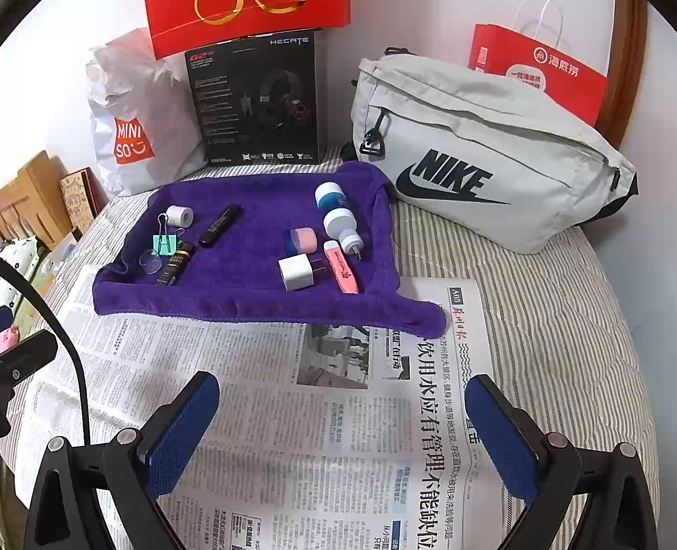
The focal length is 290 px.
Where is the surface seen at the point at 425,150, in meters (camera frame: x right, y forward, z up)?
(0.104, 0.321, 0.152)

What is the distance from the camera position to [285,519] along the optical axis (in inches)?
6.11

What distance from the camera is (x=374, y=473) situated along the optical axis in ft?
0.585

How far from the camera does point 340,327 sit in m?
0.270

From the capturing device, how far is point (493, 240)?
0.342 metres

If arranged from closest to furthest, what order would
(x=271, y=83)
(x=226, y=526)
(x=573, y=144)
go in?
(x=226, y=526), (x=573, y=144), (x=271, y=83)

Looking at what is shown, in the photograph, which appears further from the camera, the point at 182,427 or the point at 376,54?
the point at 376,54

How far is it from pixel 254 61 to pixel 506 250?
44.9cm

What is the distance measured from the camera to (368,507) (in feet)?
0.532

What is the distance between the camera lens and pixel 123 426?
0.622ft

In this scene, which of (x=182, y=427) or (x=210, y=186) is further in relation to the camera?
(x=210, y=186)

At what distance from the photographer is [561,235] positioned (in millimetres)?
369

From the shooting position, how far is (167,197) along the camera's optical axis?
1.261ft

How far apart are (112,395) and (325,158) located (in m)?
0.475

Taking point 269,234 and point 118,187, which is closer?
point 269,234

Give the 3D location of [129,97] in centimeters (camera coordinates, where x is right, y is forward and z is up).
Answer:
(-30.7, 28.9, 26.8)

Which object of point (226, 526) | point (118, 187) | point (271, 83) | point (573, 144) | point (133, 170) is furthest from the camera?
point (118, 187)

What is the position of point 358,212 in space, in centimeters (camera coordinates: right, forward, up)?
(2.5, 36.7, 7.9)

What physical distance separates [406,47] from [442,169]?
0.852 ft

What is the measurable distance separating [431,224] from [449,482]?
0.302m

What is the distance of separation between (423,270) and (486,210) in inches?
4.50

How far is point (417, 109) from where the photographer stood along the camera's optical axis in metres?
0.312

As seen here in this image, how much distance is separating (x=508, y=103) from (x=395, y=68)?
0.146m
